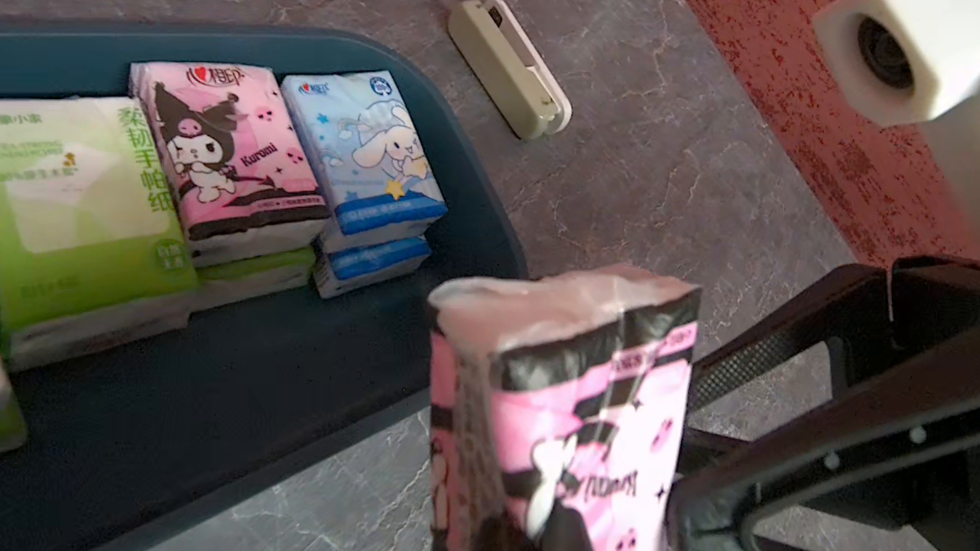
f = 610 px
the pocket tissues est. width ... 2.0 inches.
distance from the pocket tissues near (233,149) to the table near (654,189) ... 12.9 inches.
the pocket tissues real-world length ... 3.0 inches.
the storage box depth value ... 9.2 inches.
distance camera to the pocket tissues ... 9.2 inches.
